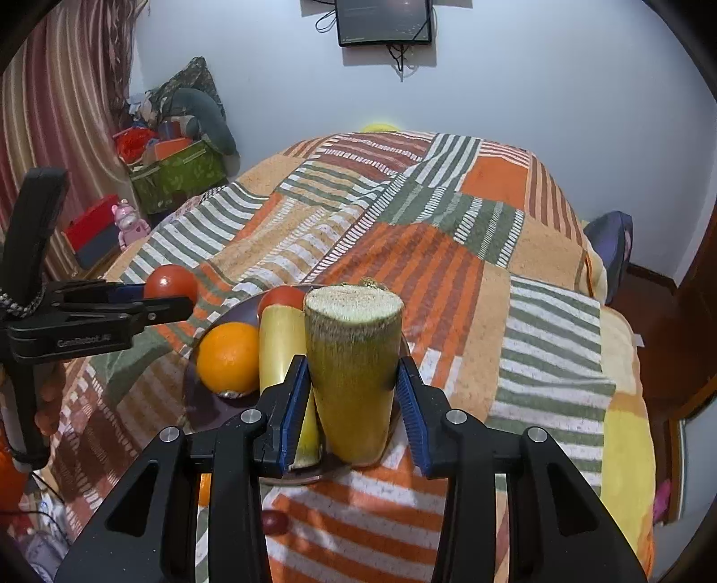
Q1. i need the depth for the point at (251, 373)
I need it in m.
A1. Looks like 0.185 m.

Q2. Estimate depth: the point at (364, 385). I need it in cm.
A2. About 10.2 cm.

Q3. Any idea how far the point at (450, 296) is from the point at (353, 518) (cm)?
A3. About 21.5 cm apart.

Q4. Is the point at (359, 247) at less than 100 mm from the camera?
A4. No

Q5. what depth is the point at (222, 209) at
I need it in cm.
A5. 41.3 cm from the camera.

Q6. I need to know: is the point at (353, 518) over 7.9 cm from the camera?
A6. Yes

